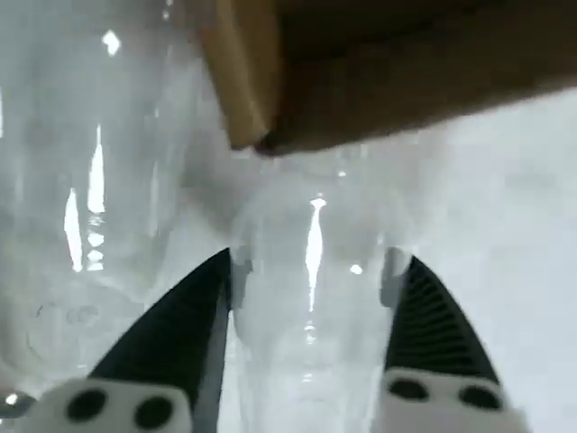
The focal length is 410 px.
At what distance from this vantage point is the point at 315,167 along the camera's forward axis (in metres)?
0.129

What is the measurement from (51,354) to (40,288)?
0.032m

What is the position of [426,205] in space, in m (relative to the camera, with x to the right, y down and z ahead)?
(0.039, -0.003, 0.122)

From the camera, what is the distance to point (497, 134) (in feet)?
0.370

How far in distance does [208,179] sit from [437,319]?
0.077m

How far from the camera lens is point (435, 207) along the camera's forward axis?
12.2 centimetres

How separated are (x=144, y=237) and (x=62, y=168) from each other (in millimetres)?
32

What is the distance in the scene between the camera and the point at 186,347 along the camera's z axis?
0.334 feet

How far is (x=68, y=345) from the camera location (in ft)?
0.508

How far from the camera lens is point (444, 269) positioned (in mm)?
130

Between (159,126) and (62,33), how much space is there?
0.033 metres

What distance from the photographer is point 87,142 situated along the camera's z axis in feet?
0.391

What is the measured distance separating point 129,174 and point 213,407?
0.071 meters

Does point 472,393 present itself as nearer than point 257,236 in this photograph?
Yes

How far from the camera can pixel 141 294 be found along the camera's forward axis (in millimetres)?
143

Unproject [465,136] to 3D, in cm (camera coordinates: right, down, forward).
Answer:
(4.7, -2.2, 11.4)

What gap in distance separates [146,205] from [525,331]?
0.436ft

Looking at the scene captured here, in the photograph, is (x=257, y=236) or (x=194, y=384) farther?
(x=257, y=236)

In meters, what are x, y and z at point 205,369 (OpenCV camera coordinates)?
(-0.022, 0.036, 0.097)

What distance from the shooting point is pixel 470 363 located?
95 mm

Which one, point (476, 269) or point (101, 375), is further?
point (476, 269)
